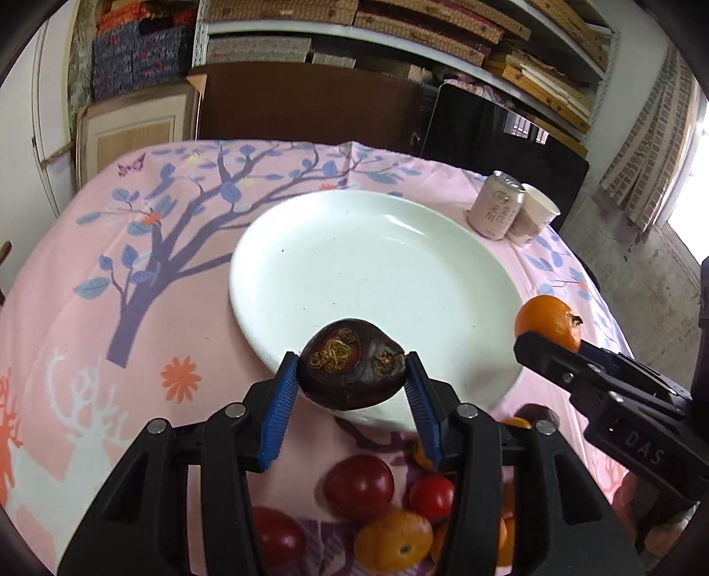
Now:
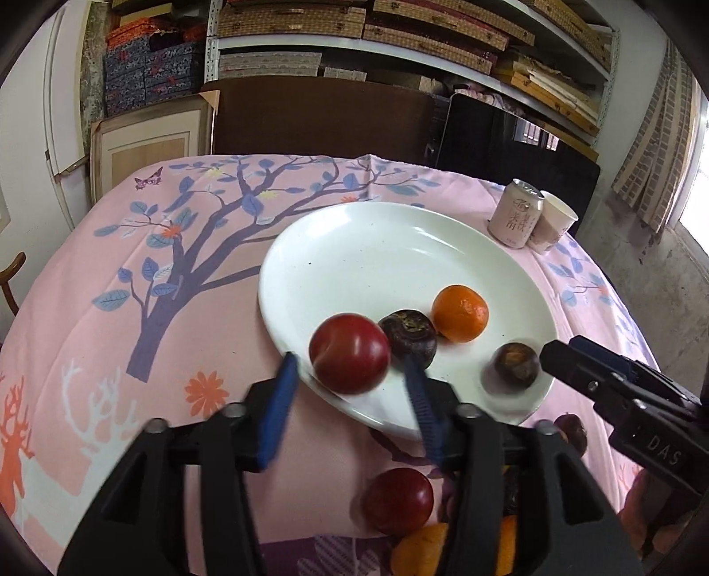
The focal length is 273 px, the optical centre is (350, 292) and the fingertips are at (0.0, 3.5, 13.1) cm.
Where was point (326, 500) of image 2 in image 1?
[292, 484]
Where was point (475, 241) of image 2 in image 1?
[453, 233]
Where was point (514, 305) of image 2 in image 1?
[488, 298]
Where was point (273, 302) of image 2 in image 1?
[243, 289]
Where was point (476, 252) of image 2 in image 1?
[453, 243]
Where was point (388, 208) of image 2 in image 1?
[364, 197]
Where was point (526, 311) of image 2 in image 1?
[500, 304]
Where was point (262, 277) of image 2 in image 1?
[233, 265]
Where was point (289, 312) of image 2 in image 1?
[259, 298]
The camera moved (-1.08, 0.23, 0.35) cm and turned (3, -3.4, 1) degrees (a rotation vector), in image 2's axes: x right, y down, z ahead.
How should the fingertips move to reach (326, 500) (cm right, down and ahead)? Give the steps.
Same point in image 1: (292, 484)
Lens distortion: too large to triangulate
Estimated depth ≈ 12.2 cm
Right of the camera ≈ -1.3 cm
Down from the camera ≈ 11.8 cm
From the fingertips = (right, down, depth) − fingertips = (-1.3, 11.8, 12.2) − (0.0, 3.5, 13.1) = (-1.3, 8.3, -0.9) cm
Between the fingers? no
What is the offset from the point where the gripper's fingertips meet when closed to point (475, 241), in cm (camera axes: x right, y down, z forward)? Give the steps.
Same point in image 1: (453, 233)
Lens distortion: small
Corrected for the turn = (453, 233) rotated by (-3, 3.4, -1) degrees = (470, 245)
Parallax in x = 470 − 475 = -5 px, too small to triangulate
Estimated depth ≈ 28.7 cm
Right of the camera ≈ 14.4 cm
Down from the camera ≈ -5.8 cm
From the fingertips = (right, down, depth) − fingertips = (14.4, -5.8, 28.7) − (0.0, 3.5, 13.1) = (14.4, -9.3, 15.6) cm
Between the fingers? no
